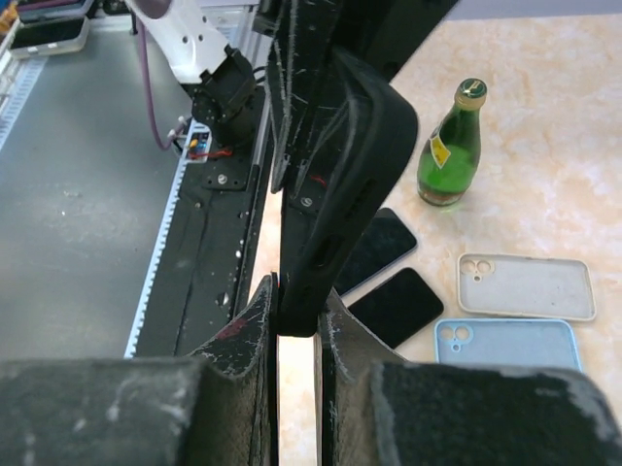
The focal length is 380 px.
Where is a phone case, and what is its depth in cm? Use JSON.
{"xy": [498, 283], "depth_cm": 45.9}
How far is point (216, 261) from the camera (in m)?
0.520
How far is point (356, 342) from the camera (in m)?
0.086
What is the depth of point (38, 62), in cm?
73.5
